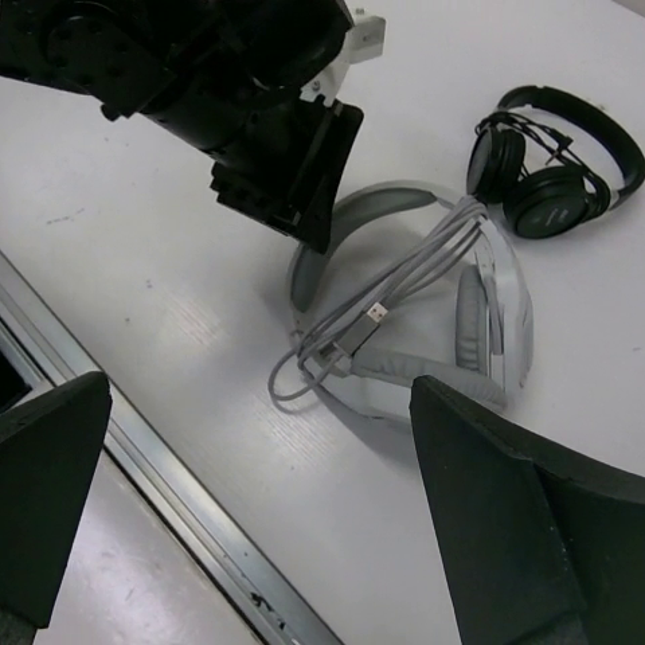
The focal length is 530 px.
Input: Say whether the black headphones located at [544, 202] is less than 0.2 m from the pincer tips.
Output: no
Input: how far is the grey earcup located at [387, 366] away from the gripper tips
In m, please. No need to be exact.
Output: 0.23
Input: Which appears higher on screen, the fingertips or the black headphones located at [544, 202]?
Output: the black headphones located at [544, 202]
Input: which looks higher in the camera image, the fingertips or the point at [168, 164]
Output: the point at [168, 164]
